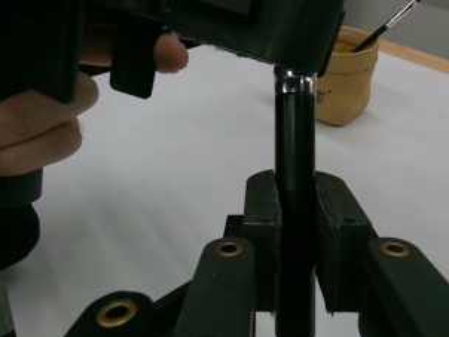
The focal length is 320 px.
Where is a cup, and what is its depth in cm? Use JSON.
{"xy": [344, 85], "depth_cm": 30.4}
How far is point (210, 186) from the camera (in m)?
0.274
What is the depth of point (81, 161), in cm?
30.3
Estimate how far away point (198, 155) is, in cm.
30.5
